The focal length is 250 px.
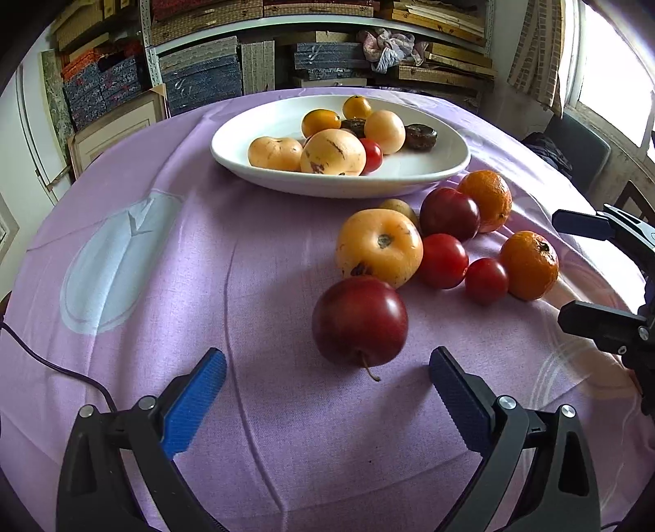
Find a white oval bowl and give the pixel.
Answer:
(430, 172)

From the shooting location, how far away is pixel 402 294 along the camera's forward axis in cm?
13.8

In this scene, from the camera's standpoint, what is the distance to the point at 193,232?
0.156 meters

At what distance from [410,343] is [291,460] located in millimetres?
80

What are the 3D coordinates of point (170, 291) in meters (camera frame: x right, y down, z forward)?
(-0.094, 0.008, 0.129)

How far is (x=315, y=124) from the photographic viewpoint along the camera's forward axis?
0.209m

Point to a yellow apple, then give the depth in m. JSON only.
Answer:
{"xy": [379, 246], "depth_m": 0.115}

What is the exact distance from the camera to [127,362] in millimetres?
104

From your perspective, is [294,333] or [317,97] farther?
[317,97]

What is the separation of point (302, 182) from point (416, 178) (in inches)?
2.80

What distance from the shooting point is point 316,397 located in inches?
4.11

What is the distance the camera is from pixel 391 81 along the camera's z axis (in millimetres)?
978

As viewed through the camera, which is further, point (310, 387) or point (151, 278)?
point (151, 278)

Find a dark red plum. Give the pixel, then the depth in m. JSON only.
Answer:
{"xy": [360, 321], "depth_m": 0.091}

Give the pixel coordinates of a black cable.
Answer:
(52, 366)

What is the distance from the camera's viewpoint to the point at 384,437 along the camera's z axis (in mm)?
92

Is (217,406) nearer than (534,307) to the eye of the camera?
Yes

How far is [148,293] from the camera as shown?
128mm

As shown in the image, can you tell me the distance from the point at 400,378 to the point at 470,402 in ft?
0.142

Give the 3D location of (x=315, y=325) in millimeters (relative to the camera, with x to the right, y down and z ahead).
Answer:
(-5, 19, 101)

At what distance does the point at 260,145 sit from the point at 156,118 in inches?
46.47
